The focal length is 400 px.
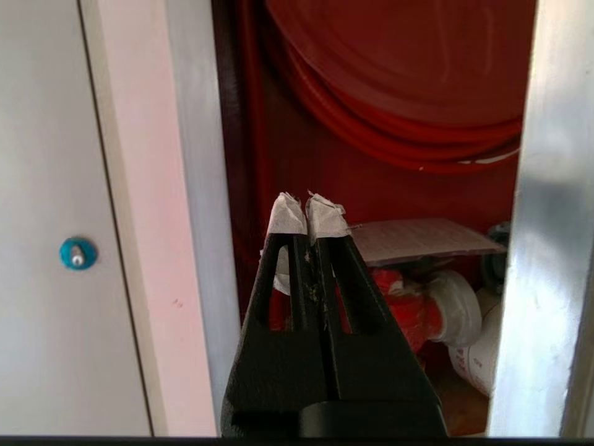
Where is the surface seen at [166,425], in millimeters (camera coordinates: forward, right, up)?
(599, -203, -312)

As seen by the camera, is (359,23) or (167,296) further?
(167,296)

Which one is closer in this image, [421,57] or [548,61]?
[548,61]

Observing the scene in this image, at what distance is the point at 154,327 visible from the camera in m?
0.562

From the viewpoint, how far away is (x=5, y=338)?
54.0 cm

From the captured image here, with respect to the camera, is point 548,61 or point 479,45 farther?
point 479,45

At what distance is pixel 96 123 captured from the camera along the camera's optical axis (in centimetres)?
51.2

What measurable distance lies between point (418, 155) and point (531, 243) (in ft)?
1.219

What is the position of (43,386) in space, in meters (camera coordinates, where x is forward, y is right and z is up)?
(0.566, -0.382, -0.245)

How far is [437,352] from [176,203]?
443mm

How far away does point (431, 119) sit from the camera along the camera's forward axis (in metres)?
0.449

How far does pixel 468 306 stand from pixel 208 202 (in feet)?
1.219

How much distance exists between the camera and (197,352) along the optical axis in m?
0.586

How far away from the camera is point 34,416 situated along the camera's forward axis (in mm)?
574

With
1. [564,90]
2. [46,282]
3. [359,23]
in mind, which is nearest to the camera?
[564,90]

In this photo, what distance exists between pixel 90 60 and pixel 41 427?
546 mm

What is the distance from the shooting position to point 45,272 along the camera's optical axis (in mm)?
535

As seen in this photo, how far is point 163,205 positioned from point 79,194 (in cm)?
12.0

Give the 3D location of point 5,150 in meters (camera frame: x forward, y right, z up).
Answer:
(0.490, -0.380, 0.095)

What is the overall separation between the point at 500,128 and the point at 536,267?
1.252 feet

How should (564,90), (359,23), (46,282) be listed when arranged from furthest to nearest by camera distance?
(46,282) → (359,23) → (564,90)

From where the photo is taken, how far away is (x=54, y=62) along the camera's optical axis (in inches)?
18.99

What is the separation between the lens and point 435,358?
61.4 centimetres
